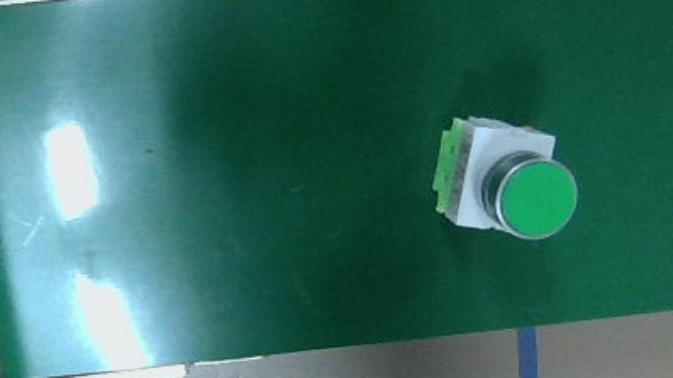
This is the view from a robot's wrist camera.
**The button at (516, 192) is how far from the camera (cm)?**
26.2 centimeters

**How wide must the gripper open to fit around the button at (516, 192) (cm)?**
2.7 centimeters

